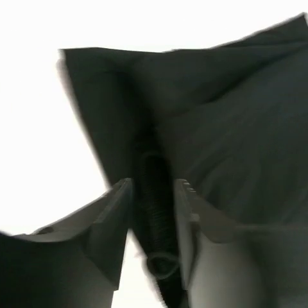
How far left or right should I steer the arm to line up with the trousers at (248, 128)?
It comes to 100 mm right.
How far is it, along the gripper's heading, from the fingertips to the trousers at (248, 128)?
113 mm forward.
